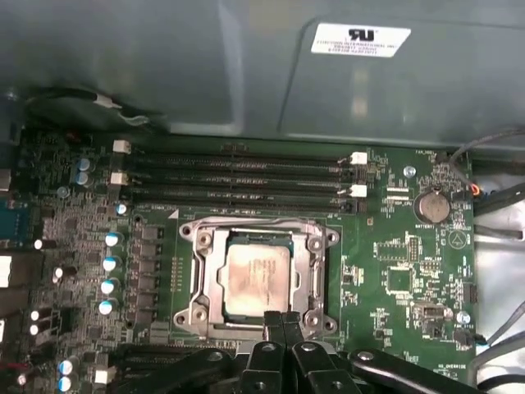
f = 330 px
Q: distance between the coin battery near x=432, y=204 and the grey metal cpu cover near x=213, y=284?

14.9 centimetres

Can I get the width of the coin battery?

2.3 centimetres

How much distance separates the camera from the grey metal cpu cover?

20.0 centimetres

